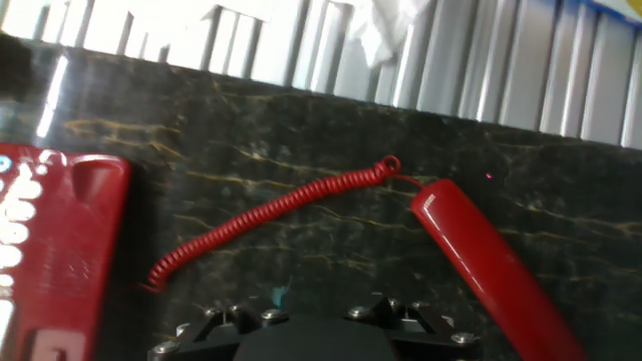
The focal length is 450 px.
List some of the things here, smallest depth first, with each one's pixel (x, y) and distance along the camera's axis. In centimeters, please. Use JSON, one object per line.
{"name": "red telephone handset", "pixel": [497, 276], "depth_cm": 37.6}
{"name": "red coiled cord", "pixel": [389, 165], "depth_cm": 41.2}
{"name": "white plastic bag", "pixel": [381, 26], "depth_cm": 43.5}

